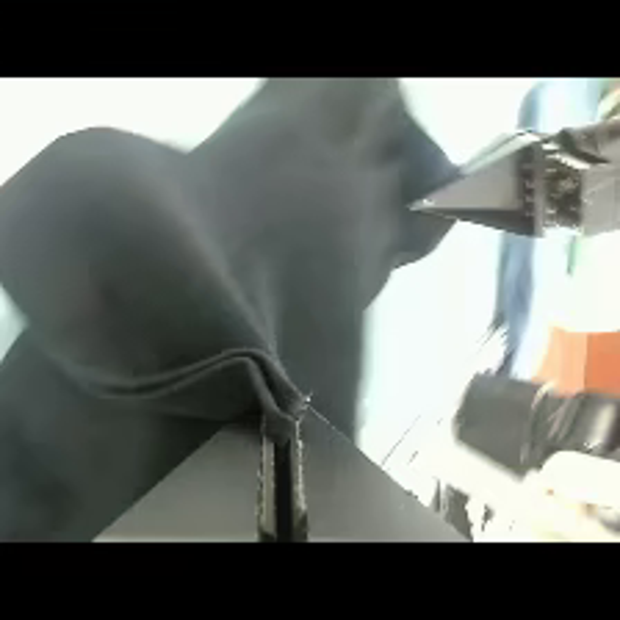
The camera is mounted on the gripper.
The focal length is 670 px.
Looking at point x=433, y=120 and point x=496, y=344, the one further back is point x=496, y=344.
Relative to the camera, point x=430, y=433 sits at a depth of 63 cm.
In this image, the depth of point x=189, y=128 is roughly 32 cm.
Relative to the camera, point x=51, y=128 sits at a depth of 26 cm.
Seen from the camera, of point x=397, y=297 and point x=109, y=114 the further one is point x=397, y=297.
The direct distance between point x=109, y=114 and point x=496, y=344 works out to 57 cm.
